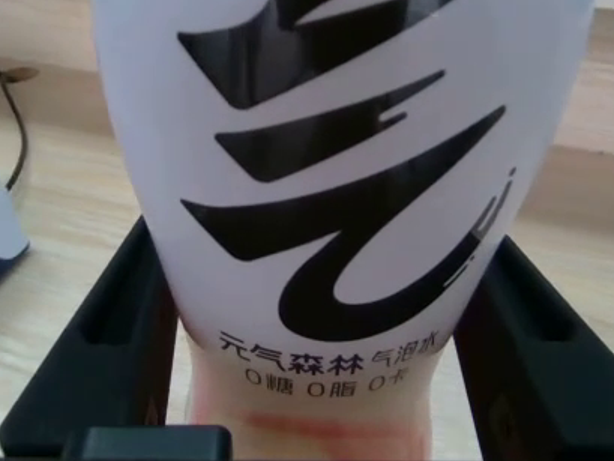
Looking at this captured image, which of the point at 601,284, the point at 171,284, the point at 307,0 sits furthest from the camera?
the point at 601,284

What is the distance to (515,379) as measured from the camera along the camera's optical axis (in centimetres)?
8.0

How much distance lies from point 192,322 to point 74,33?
593mm

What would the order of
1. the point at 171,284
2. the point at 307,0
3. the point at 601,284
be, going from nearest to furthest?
the point at 307,0 → the point at 171,284 → the point at 601,284

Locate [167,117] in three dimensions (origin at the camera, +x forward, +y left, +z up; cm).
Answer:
(6.1, 1.8, 1.4)

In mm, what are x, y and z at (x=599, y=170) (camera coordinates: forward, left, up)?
(454, -261, 54)

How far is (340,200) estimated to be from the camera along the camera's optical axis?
6.4cm

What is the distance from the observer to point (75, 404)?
67 mm

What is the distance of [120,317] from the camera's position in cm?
8.6

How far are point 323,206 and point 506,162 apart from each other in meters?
0.025

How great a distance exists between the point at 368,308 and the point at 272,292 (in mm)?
15

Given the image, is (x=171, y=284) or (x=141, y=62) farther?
(x=171, y=284)

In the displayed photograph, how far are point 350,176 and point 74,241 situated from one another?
34.8 centimetres

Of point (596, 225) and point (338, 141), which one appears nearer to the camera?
point (338, 141)

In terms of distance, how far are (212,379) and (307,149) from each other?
0.055 meters

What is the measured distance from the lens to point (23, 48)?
591mm

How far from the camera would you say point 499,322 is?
86 mm

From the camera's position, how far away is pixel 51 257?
0.345 m

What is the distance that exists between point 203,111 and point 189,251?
2.4 cm

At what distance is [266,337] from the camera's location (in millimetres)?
80

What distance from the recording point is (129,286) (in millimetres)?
91

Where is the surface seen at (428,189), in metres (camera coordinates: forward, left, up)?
(0.065, -0.016, 0.005)

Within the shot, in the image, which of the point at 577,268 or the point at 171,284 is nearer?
the point at 171,284
